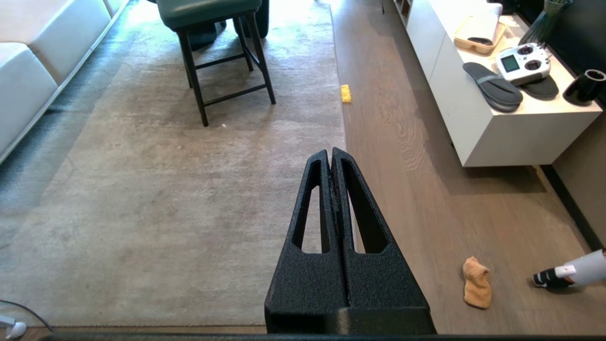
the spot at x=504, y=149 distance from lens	1.2 meters
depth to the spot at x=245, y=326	1.0 meters
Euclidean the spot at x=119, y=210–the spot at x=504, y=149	1.7 meters
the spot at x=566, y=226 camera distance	1.2 meters
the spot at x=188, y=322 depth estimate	1.1 meters
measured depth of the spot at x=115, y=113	1.7 meters
